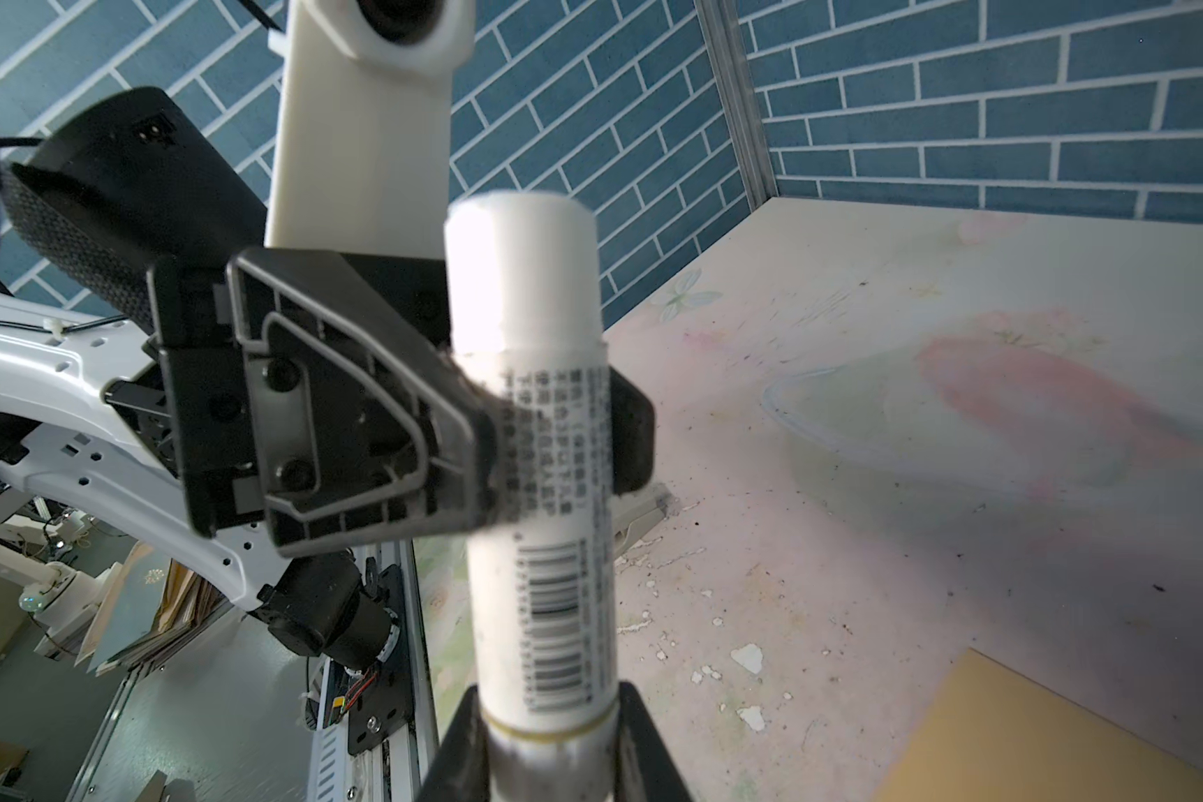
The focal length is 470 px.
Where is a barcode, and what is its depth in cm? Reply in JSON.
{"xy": [549, 565], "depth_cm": 7.0}
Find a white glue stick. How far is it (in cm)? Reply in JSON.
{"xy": [521, 251], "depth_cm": 6.5}
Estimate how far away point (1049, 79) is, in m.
0.40
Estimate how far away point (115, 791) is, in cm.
61.0
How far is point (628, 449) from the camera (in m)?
0.08
